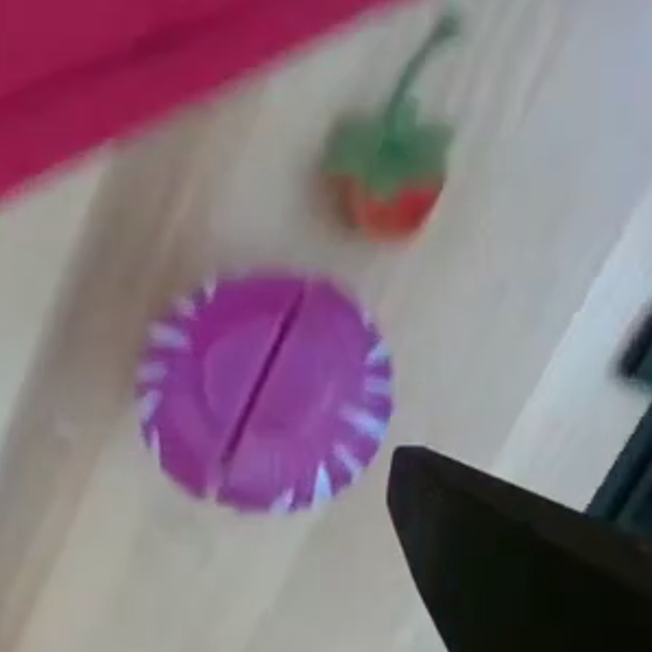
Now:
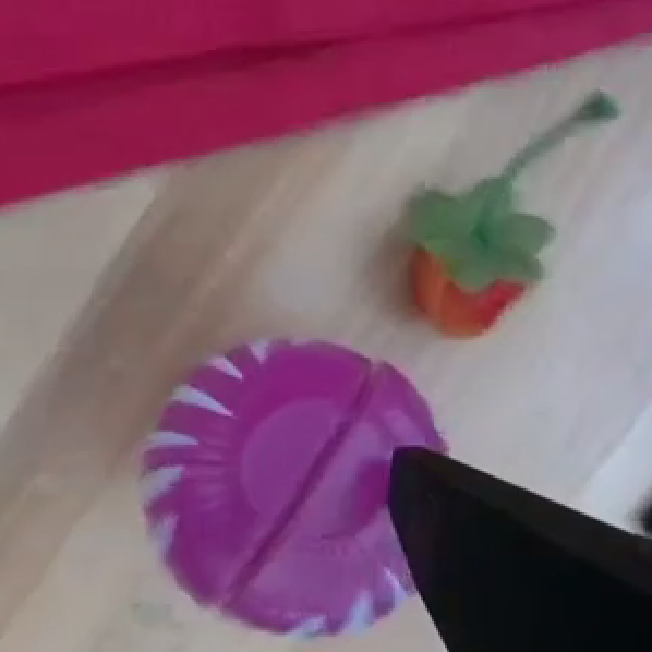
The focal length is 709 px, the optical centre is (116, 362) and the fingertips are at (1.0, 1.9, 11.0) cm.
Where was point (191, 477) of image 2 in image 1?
[167, 398]
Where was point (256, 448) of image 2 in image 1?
[212, 366]
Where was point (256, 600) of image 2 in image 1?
[238, 490]
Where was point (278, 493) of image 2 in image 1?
[235, 399]
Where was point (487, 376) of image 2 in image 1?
[435, 268]
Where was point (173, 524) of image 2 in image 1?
[158, 438]
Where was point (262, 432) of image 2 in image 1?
[216, 353]
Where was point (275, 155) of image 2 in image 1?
[203, 110]
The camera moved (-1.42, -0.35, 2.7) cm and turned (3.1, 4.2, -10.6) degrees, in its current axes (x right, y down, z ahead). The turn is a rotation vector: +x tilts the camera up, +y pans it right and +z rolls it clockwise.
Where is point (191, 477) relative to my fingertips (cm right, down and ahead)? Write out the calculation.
Same point in image 1: (167, 398)
Lens distortion: small
Corrected for the turn = (167, 398) rotated by (-3.1, -4.2, 10.6) degrees = (104, 440)
Shift in x = 104 - 191 = -87 px
Pixels from centre = 104 - 116 = -12 px
Depth = (focal length * move right - pixels from centre * move ahead) / shift = (709 * (-1.42) - (-12) * 2.7) / (-87) = (-1006.78 - (-32.4)) / (-87) = -974.38 / (-87) = 11.2 cm
Right of the camera = (x - centre x) * depth / focal length = (191 - 116) * 11.2 / 709 = 1.2 cm
Down from the camera = (y - centre y) * depth / focal length = (477 - 362) * 11.2 / 709 = 1.8 cm
Offset = (right, down, depth) - fingertips = (1.2, 1.8, 11.2) - (1.0, 1.9, 11.0) = (0.2, -0.1, 0.2) cm
If I closed now, would that point be between the fingertips? yes
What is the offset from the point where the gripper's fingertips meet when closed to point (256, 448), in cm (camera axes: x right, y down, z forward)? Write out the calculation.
Same point in image 1: (212, 366)
Lens distortion: small
Corrected for the turn = (212, 366) rotated by (-3.1, -4.2, 10.6) degrees = (154, 417)
Shift in x = 154 - 256 = -102 px
Pixels from centre = 154 - 116 = 38 px
Depth = (focal length * move right - pixels from centre * move ahead) / shift = (709 * (-1.42) - 38 * 2.7) / (-102) = (-1006.78 - 102.6) / (-102) = -1109.38 / (-102) = 10.9 cm
Right of the camera = (x - centre x) * depth / focal length = (256 - 116) * 10.9 / 709 = 2.2 cm
Down from the camera = (y - centre y) * depth / focal length = (448 - 362) * 10.9 / 709 = 1.3 cm
Offset = (right, down, depth) - fingertips = (2.2, 1.3, 10.9) - (1.0, 1.9, 11.0) = (1.2, -0.6, -0.1) cm
If I closed now, would that point be between the fingertips? yes
